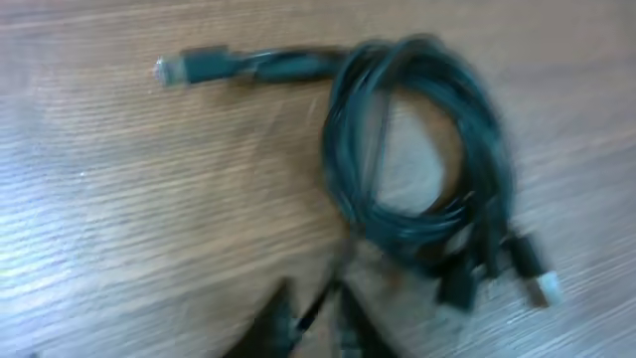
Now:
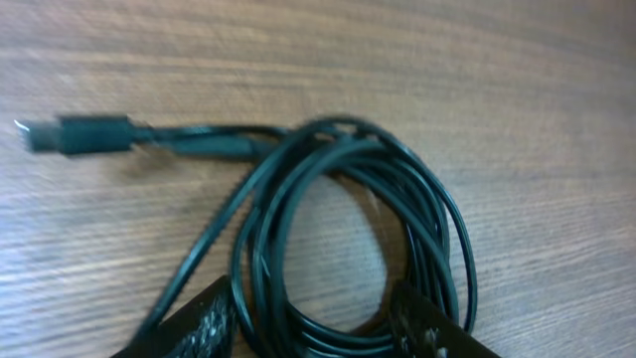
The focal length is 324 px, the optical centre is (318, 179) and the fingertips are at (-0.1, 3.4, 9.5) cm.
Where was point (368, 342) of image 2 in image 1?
[437, 218]
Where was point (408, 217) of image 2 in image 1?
[460, 112]
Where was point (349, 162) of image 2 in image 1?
[405, 68]
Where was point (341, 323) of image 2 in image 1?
[412, 208]
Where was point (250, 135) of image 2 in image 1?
[316, 56]
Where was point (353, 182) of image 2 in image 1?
[408, 90]
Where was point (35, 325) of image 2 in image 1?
[187, 217]
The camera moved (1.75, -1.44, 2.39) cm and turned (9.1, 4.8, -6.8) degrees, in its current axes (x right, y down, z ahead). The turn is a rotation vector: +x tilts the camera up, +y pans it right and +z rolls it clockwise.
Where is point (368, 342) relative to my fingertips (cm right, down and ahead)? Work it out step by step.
In image 1: (437, 218)
Lens distortion: small
With the camera's turn undone = (437, 218) rotated by (-9.1, -4.8, 6.8) degrees = (402, 282)
Parallax in y = 282 − 342 = -60 px
Pixels from centre = 282 − 179 = 103 px
Depth = (focal length × move down − pixels from centre × move ahead) ÷ parallax = (324 × (-1.44) − 103 × 2.39) ÷ (-60) = (-466.56 − 246.17) ÷ (-60) = -712.73 ÷ (-60) = 11.9 cm
Right of the camera = (x − centre x) × depth ÷ focal length = (368 − 318) × 11.9 ÷ 324 = 1.8 cm
Down from the camera = (y − centre y) × depth ÷ focal length = (342 − 179) × 11.9 ÷ 324 = 6.0 cm
Offset = (right, down, depth) − fingertips = (1.8, 6.0, 11.9) − (-0.1, 3.4, 9.5) = (1.9, 2.6, 2.4) cm
If I closed now, would that point be between the fingertips? no
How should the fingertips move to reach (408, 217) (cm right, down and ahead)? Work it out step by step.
In image 1: (460, 112)
Lens distortion: small
With the camera's turn undone = (460, 112) rotated by (-9.1, -4.8, 6.8) degrees = (430, 180)
Parallax in y = 180 − 217 = -37 px
Pixels from centre = 180 − 179 = 1 px
Depth = (focal length × move down − pixels from centre × move ahead) ÷ parallax = (324 × (-1.44) − 1 × 2.39) ÷ (-37) = (-466.56 − 2.39) ÷ (-37) = -468.95 ÷ (-37) = 12.7 cm
Right of the camera = (x − centre x) × depth ÷ focal length = (408 − 318) × 12.7 ÷ 324 = 3.5 cm
Down from the camera = (y − centre y) × depth ÷ focal length = (217 − 179) × 12.7 ÷ 324 = 1.5 cm
Offset = (right, down, depth) − fingertips = (3.5, 1.5, 12.7) − (-0.1, 3.4, 9.5) = (3.6, -1.9, 3.2) cm
If I closed now, would that point be between the fingertips? no
